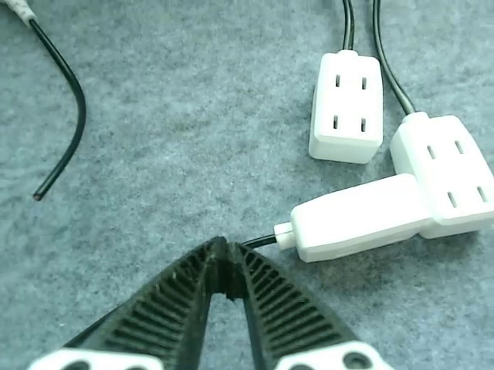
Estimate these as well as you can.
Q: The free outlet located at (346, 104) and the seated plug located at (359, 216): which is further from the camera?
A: the free outlet
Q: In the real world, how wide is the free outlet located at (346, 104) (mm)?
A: That'd be about 30 mm.
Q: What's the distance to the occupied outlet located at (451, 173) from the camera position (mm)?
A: Estimated at 137 mm.
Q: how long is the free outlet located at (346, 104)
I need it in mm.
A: Probably 54 mm.
